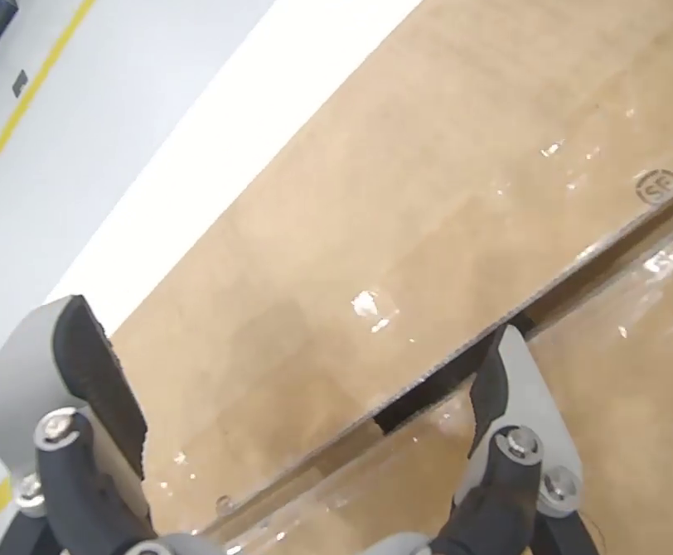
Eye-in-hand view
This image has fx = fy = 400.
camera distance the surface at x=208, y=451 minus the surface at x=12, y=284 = -144 centimeters
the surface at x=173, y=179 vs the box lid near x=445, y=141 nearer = The box lid near x=445, y=141
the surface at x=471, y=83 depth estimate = 15 centimeters
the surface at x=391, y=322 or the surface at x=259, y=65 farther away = The surface at x=259, y=65
